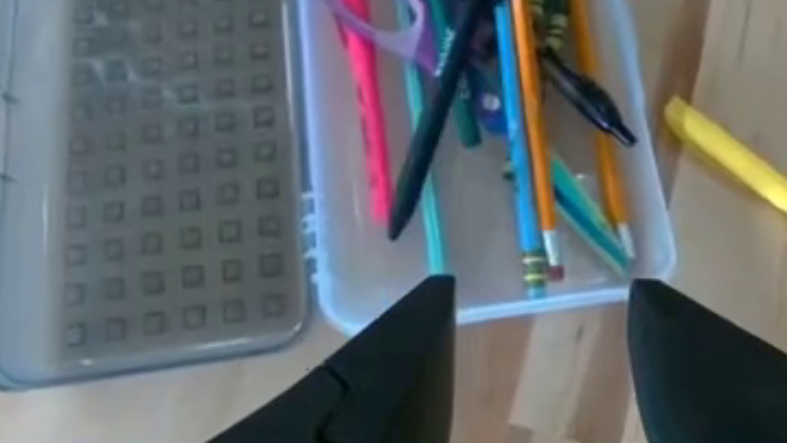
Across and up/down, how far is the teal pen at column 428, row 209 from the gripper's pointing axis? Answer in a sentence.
The gripper should go 3.6 centimeters left and 5.2 centimeters down.
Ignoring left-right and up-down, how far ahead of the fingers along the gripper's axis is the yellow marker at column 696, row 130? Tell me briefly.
18.9 centimeters ahead.
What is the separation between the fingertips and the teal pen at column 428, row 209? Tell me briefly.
19.1 centimeters away.
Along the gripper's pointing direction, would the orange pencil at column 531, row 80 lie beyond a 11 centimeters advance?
Yes
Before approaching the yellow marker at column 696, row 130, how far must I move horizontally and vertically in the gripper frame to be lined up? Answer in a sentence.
Shift 7.5 centimeters right and 2.1 centimeters down.
